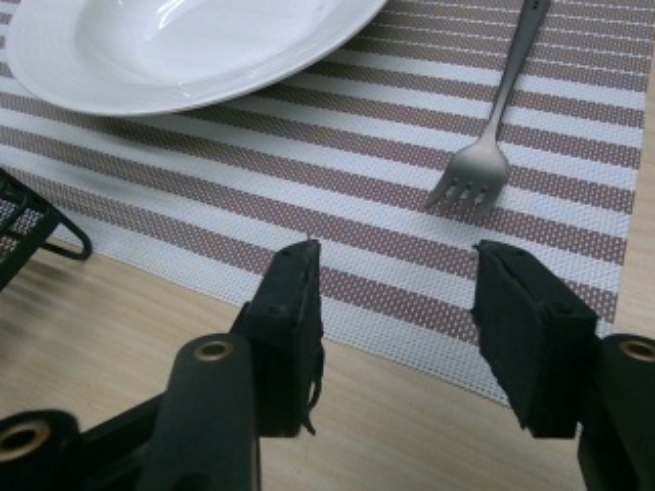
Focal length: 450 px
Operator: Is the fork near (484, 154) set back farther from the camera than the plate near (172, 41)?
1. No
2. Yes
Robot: 1
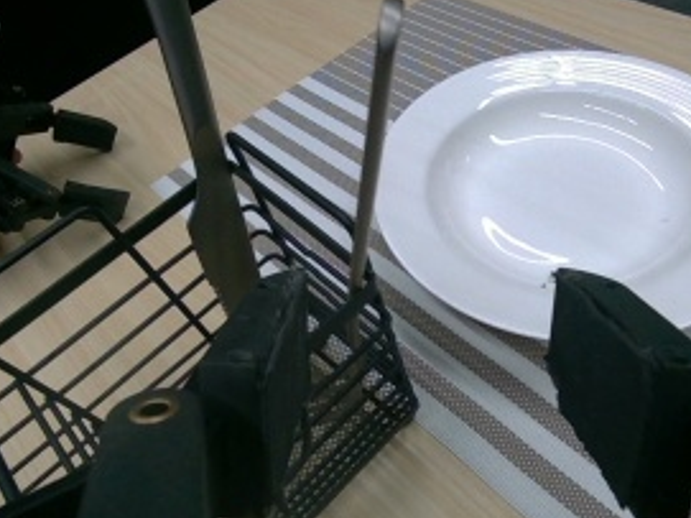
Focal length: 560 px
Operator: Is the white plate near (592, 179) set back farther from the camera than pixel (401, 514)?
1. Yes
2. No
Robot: 1
